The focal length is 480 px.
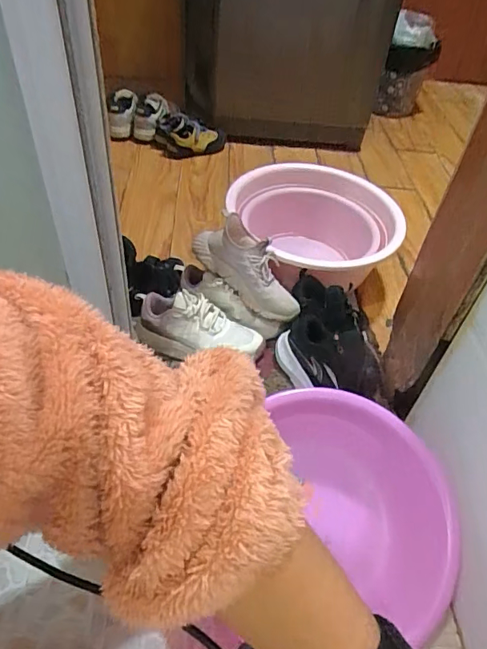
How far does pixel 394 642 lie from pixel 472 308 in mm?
501

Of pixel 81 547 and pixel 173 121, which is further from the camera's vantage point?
pixel 173 121

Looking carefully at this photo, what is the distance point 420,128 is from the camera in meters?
1.697

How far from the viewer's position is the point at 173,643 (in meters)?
0.615

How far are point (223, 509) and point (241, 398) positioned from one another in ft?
0.166

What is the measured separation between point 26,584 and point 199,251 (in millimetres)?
603

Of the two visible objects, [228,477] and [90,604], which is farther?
[90,604]

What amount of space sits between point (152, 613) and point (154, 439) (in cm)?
7.0

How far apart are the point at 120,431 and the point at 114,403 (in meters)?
0.012

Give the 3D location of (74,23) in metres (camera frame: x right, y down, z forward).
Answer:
(-0.171, -0.304, 0.483)

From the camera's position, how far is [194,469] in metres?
0.201

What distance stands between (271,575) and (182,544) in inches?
1.97

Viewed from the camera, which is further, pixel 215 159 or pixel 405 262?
pixel 215 159

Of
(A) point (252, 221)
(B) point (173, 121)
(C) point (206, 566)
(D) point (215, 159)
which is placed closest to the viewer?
(C) point (206, 566)

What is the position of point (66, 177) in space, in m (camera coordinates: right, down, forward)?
(-0.217, -0.180, 0.585)

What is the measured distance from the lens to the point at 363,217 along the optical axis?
1150mm

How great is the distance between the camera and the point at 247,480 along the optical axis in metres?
0.208

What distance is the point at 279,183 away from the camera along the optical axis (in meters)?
1.137

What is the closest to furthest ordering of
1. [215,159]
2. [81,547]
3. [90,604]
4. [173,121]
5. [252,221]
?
[81,547] → [90,604] → [252,221] → [215,159] → [173,121]

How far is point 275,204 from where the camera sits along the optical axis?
1157 mm

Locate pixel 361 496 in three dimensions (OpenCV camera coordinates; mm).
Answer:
(187, 272, 755)

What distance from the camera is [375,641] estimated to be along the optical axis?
0.743 feet

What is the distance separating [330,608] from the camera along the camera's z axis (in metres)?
0.227
